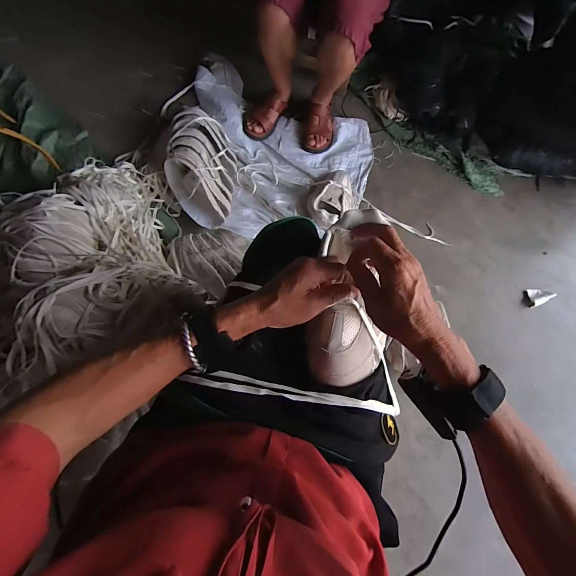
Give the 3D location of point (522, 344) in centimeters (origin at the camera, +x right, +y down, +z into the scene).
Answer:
(91.2, 21.8, 113.3)

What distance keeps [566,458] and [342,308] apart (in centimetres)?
123.6

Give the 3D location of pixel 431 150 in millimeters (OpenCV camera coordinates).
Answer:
(659, -630, 1328)

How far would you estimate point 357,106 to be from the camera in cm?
139.9

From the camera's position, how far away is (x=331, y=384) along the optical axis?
41.7 centimetres

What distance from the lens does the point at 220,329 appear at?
29.3 centimetres

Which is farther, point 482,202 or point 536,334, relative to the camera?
point 482,202

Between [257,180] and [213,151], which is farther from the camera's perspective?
[257,180]

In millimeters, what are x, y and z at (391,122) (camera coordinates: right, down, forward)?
(484, -770, 1355)

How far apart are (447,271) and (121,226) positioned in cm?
114.8

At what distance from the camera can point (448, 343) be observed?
267 mm

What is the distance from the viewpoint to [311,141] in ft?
4.062

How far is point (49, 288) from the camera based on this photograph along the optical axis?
61.2cm

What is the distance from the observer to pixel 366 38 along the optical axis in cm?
79.7

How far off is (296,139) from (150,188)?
2.081ft

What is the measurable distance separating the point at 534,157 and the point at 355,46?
1013 millimetres

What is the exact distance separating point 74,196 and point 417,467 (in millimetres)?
1286

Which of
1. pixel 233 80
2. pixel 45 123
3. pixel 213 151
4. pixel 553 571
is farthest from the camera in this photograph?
pixel 45 123

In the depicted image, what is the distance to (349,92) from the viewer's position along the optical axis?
1.400 m

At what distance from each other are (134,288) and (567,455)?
149.1cm

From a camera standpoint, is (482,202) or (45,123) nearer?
(482,202)

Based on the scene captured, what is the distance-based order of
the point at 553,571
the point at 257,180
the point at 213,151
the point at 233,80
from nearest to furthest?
the point at 553,571, the point at 213,151, the point at 257,180, the point at 233,80

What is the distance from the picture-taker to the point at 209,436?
369mm
